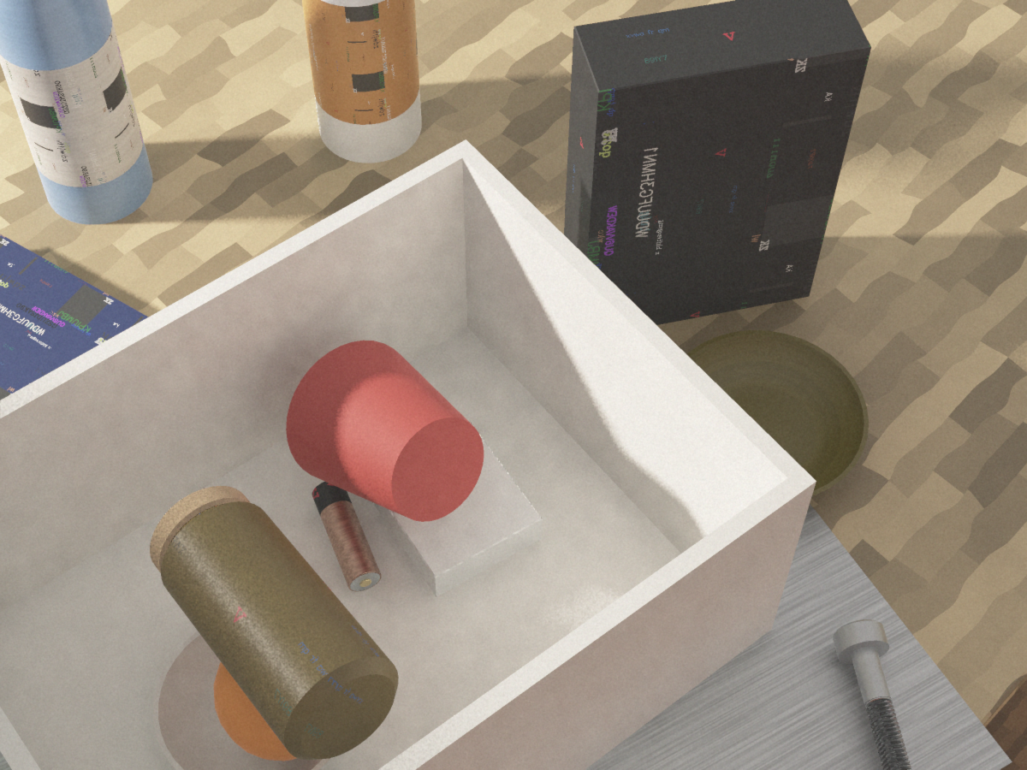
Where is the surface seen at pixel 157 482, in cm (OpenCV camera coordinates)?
(-21.6, 5.9, 99.5)

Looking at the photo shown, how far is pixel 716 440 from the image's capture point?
0.887 meters

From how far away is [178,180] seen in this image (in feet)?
3.881

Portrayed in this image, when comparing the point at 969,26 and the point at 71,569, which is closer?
the point at 71,569

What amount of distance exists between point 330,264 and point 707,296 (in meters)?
0.275

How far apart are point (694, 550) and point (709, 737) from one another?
6.85 inches

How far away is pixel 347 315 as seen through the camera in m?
1.003

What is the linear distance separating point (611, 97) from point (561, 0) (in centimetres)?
40.2

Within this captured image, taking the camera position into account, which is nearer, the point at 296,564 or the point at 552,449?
the point at 296,564

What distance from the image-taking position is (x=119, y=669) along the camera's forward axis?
96.1 centimetres

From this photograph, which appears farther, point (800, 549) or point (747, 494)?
point (800, 549)

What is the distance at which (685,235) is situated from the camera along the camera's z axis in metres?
1.037

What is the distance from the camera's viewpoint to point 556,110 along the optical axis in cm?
122.5

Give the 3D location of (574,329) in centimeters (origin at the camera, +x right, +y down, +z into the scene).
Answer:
(3.6, -3.2, 96.4)

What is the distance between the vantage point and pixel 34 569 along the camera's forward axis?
0.974 m

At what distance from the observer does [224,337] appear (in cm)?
93.8

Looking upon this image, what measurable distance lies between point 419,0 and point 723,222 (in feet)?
1.267
